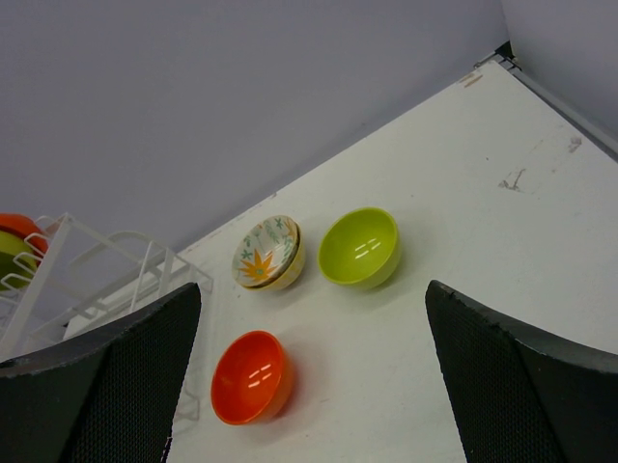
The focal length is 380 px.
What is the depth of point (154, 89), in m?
0.607
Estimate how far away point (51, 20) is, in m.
0.526
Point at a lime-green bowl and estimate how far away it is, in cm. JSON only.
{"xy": [359, 255], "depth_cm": 50.5}
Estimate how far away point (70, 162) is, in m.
0.672
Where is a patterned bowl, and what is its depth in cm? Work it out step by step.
Pixel: (266, 251)
Endpoints: (238, 283), (293, 222)
Size in the image = √((293 - 238)² + (283 - 222)²) = 82 px
Actual size ≈ 12.0 cm
Depth = focal length × actual size / size in the image = 380 × 12.0 / 82 = 55.6 cm
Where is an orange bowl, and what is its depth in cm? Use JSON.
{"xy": [254, 373], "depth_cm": 48.4}
